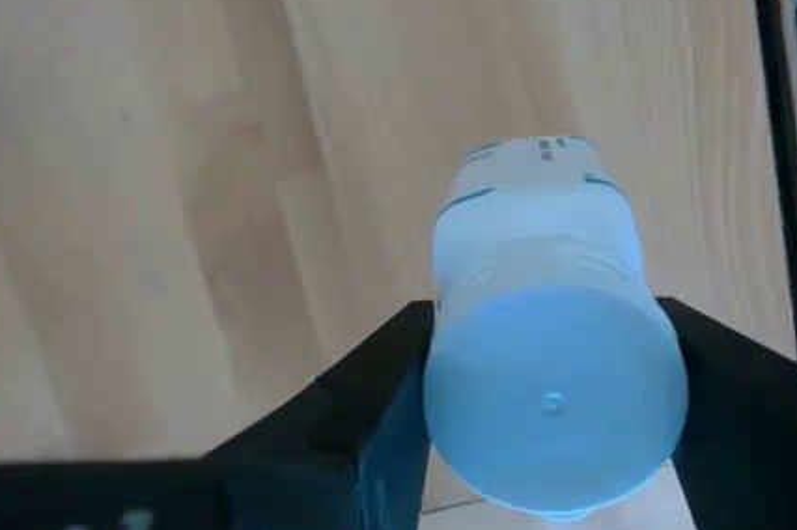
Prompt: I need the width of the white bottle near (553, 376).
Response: ~1.2 in

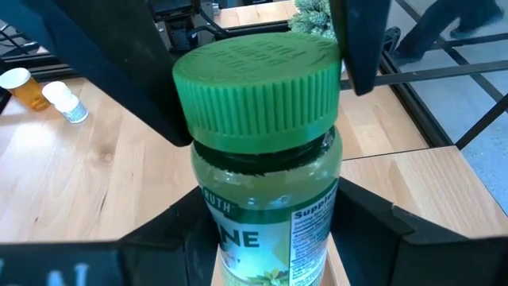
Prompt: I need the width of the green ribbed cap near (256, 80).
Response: ~1.5 in

